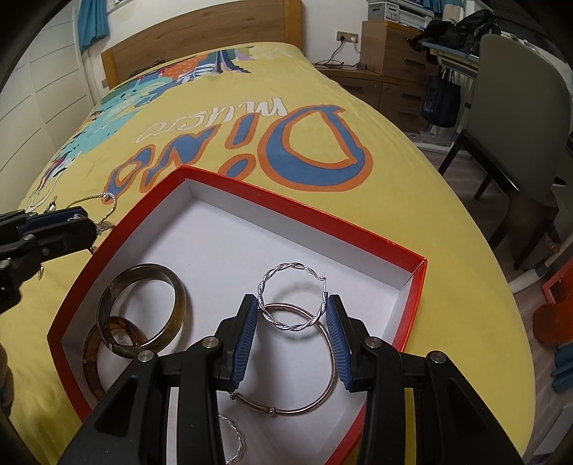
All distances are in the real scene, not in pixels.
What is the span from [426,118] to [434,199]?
134.2 cm

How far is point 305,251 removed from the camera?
0.152m

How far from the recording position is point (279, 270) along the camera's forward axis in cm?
14.5

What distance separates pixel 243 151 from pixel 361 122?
0.654ft

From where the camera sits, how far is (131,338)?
11.4 cm

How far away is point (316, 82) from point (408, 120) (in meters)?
1.210

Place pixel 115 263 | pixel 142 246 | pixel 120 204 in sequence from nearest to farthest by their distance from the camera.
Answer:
1. pixel 115 263
2. pixel 142 246
3. pixel 120 204

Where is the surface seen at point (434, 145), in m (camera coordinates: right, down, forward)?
(1.020, -0.711, 1.227)

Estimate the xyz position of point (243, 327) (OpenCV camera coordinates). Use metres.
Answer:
(-0.021, 0.036, 0.091)

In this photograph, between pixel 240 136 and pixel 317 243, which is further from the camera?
pixel 240 136

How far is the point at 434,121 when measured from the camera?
103.5 centimetres

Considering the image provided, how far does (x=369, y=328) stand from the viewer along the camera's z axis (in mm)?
120

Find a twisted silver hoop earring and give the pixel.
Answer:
[292, 299]

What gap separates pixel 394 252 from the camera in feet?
0.376

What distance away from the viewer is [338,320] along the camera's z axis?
3.57 inches

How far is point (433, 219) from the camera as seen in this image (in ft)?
0.577

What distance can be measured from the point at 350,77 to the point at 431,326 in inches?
58.01

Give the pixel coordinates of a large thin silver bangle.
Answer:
(308, 361)

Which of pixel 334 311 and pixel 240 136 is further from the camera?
pixel 240 136
